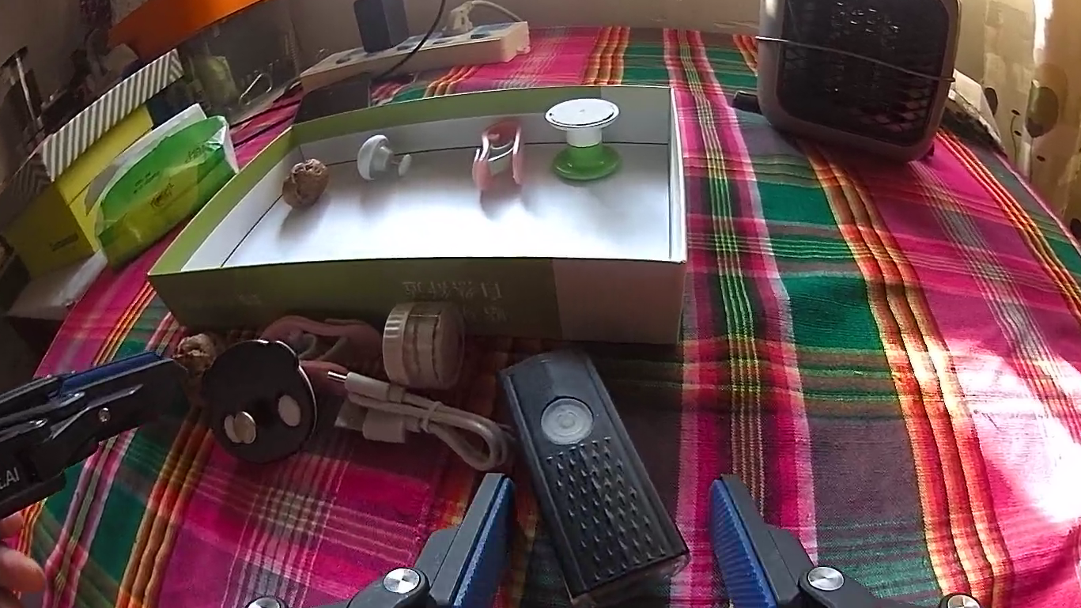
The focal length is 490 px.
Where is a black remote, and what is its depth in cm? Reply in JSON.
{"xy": [617, 541], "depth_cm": 9.8}
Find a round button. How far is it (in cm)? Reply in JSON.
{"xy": [565, 420], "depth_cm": 11.8}
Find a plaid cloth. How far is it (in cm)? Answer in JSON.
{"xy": [903, 352], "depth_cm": 15.3}
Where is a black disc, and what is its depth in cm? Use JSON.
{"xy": [262, 405], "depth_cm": 12.5}
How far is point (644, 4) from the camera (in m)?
0.450
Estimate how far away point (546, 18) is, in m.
0.471
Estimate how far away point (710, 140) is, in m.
0.253
